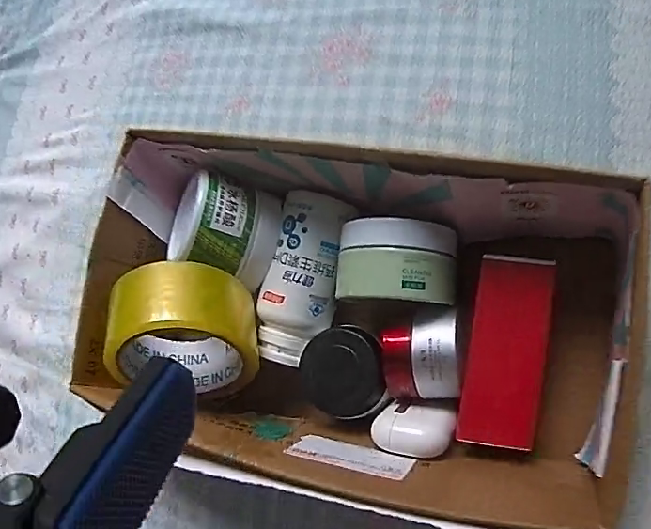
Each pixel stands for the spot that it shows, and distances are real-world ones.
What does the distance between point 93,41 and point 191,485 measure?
0.43 m

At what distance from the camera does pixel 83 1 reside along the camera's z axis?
57.4cm

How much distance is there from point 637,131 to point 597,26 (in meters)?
0.08

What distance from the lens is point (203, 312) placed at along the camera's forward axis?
0.33 meters

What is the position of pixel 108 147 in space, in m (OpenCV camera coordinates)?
(-0.197, -0.098, 0.487)

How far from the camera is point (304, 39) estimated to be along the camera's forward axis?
0.42m

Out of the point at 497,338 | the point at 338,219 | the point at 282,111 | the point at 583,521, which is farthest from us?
the point at 282,111

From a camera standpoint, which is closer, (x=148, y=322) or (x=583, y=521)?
(x=583, y=521)

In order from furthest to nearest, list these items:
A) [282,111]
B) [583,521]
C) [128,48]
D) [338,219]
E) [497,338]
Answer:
[128,48] → [282,111] → [338,219] → [497,338] → [583,521]

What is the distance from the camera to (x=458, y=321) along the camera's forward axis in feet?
1.03

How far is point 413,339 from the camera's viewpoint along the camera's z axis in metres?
0.31

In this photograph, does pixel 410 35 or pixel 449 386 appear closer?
pixel 449 386

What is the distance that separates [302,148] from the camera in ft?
1.01

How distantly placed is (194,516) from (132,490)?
1.123 feet

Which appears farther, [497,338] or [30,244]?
[30,244]

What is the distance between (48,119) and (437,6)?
0.41m

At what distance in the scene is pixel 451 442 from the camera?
1.073 ft

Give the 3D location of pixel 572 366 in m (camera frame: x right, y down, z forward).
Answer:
(0.142, 0.063, 0.314)

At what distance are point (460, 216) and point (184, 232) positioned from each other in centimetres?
16.6

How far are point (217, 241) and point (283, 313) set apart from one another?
2.32 inches

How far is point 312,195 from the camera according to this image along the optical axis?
1.165ft

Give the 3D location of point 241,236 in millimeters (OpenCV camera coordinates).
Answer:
(-52, -17, 354)

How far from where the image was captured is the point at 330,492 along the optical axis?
26.6 centimetres
